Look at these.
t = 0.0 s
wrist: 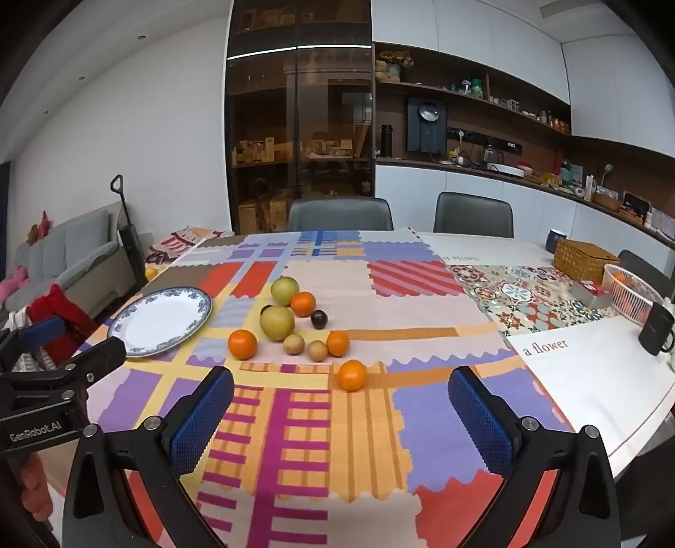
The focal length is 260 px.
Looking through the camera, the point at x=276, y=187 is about 59 in away.
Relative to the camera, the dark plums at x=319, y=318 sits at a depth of 15 in.
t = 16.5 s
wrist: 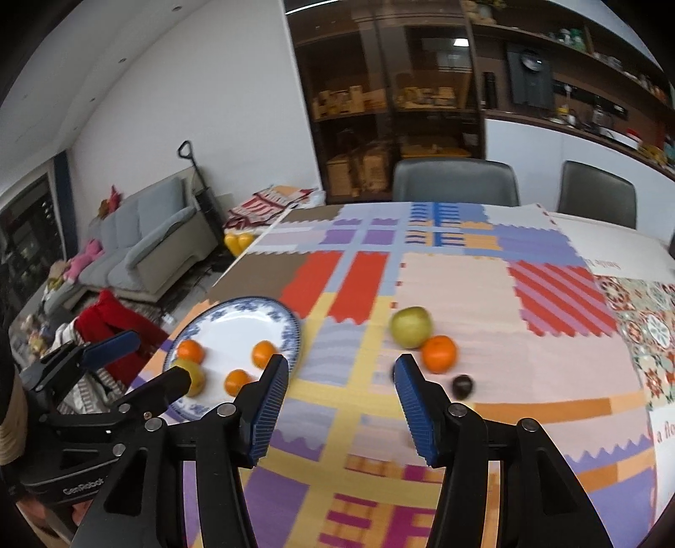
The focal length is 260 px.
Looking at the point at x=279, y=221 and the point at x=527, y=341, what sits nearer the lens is the point at x=527, y=341.
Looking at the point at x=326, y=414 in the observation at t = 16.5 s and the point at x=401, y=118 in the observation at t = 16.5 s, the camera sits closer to the point at x=326, y=414 in the observation at t = 16.5 s.
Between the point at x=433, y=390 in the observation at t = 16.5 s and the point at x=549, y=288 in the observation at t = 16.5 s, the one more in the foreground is the point at x=433, y=390 in the observation at t = 16.5 s.
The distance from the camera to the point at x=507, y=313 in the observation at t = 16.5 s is 12 in.
